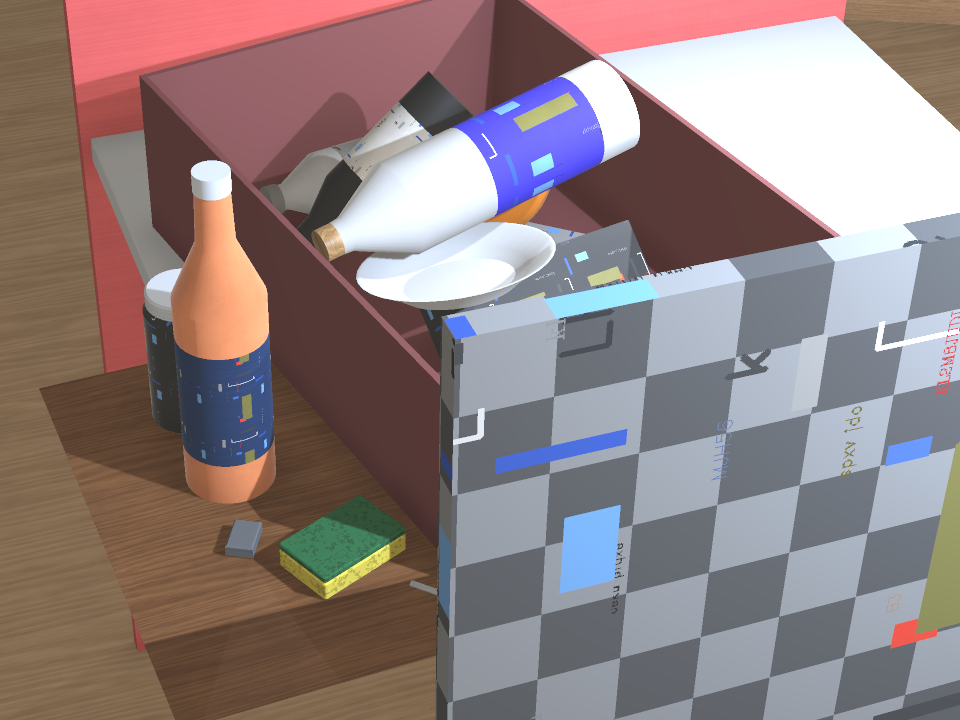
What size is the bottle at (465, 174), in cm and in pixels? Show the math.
Real span ≈ 31.7 cm
Edges: (316, 248), (630, 94)
Apparent span = √((630 − 316)² + (248 − 94)²) = 350 px
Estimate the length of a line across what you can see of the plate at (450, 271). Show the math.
Real span ≈ 16.6 cm
Edges: (372, 293), (554, 242)
Apparent span = √((554 − 372)² + (293 − 242)²) = 189 px
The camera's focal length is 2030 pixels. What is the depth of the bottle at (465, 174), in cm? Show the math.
Distance = focal length × real span / apparent span = 2030 × 31.7 / 350 = 183.9 cm
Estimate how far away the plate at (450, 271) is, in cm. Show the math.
Distance = focal length × real span / apparent span = 2030 × 16.6 / 189 = 178.3 cm
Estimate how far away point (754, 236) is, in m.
1.824
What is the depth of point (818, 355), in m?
1.081
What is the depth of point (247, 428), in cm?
164.9
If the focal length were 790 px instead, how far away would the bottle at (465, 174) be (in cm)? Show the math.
Distance = focal length × real span / apparent span = 790 × 31.7 / 350 = 71.6 cm
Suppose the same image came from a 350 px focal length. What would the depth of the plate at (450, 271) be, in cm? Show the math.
Distance = focal length × real span / apparent span = 350 × 16.6 / 189 = 30.7 cm
